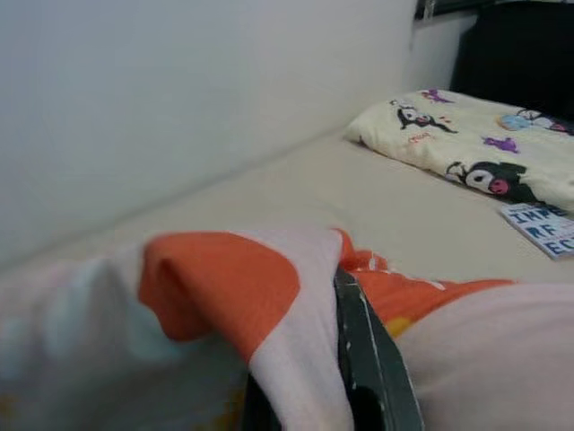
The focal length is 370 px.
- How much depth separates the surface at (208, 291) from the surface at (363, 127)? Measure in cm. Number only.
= 113.3
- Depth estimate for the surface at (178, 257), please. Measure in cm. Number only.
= 8.1
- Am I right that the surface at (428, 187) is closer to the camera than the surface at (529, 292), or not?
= no
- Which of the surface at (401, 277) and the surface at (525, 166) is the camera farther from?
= surface at (525, 166)
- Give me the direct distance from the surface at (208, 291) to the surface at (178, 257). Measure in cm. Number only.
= 1.3
